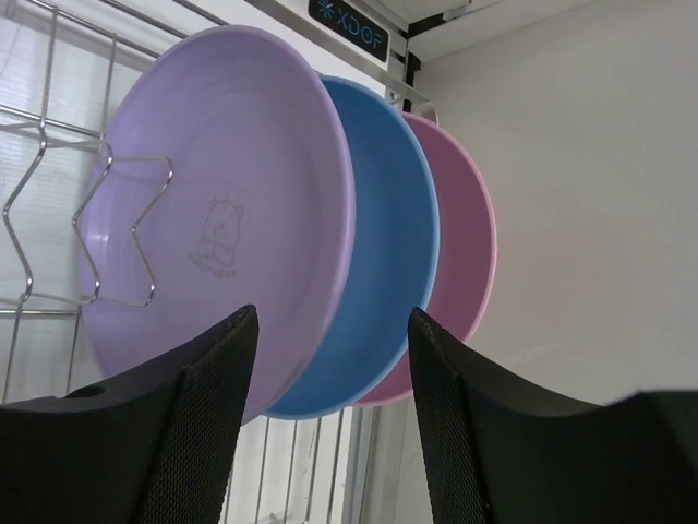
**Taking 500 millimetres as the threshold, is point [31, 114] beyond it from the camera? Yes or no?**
no

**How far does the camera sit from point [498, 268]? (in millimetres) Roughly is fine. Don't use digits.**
four hundred sixty-one millimetres

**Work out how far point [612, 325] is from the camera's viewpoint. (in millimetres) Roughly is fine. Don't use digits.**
three hundred seventy-eight millimetres

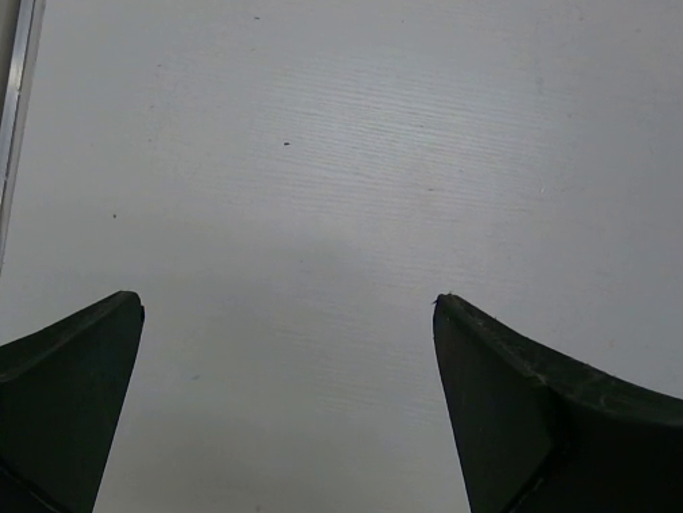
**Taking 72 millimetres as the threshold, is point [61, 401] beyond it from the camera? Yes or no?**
yes

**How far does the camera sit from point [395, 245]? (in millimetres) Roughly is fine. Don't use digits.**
three hundred eighty-seven millimetres

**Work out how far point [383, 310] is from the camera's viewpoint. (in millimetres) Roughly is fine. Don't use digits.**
three hundred eighty-six millimetres

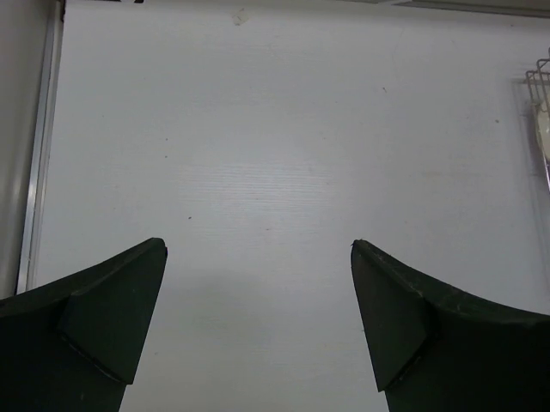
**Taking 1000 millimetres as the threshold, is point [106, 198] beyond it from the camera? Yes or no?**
no

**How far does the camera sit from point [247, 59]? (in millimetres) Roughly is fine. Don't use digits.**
five hundred thirty-two millimetres

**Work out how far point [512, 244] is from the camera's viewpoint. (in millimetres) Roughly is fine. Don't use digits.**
five hundred twenty-five millimetres

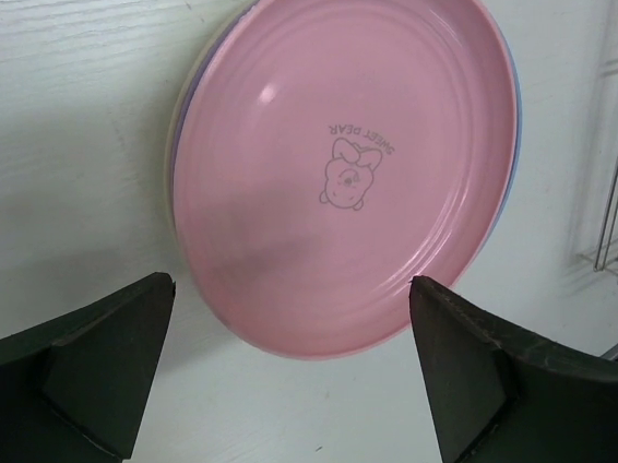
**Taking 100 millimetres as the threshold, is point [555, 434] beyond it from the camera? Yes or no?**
no

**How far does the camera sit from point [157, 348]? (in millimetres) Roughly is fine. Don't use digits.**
one hundred thirty-nine millimetres

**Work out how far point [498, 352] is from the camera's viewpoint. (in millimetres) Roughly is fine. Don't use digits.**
eighty-one millimetres

